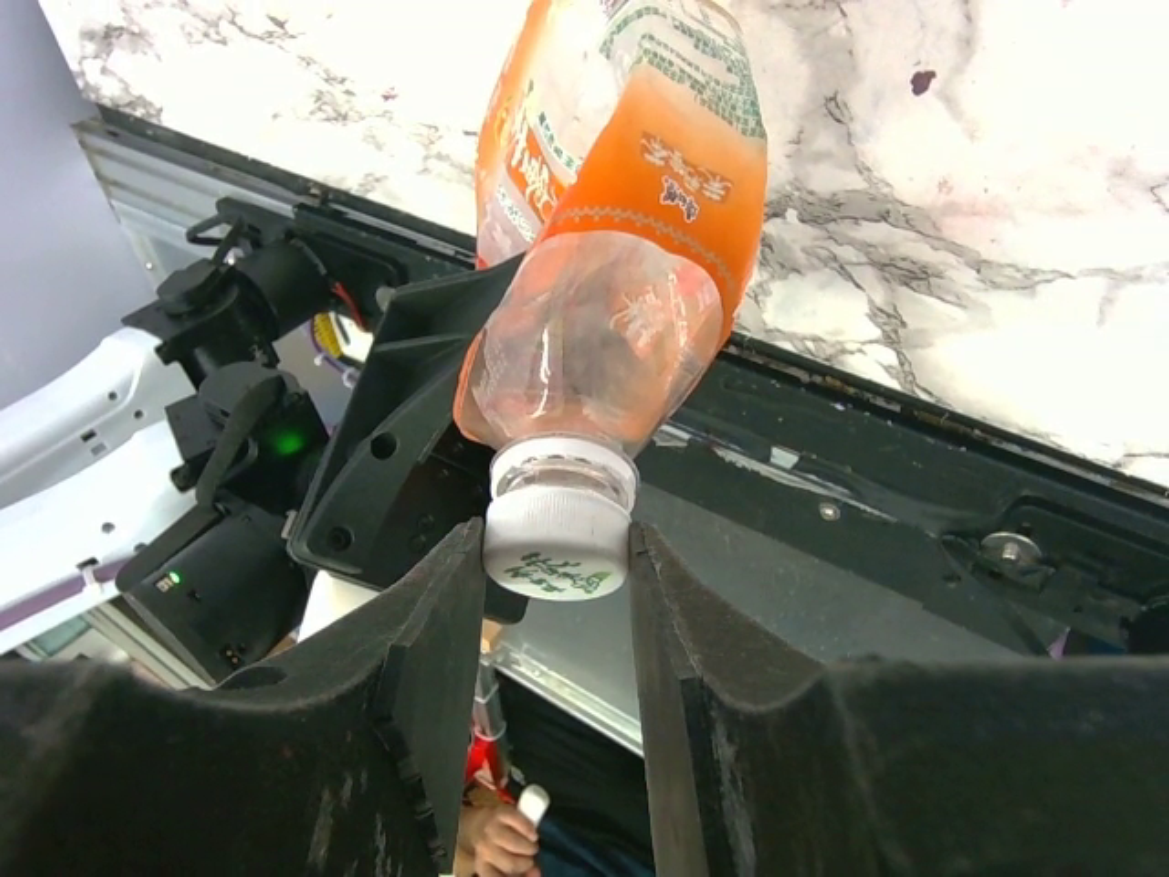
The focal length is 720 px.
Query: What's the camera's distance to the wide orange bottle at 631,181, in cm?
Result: 14.7 cm.
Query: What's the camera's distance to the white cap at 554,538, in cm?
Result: 13.4 cm.
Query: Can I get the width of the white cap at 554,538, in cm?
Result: 2.8 cm.
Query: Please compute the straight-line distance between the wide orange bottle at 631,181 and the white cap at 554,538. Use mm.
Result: 74 mm.
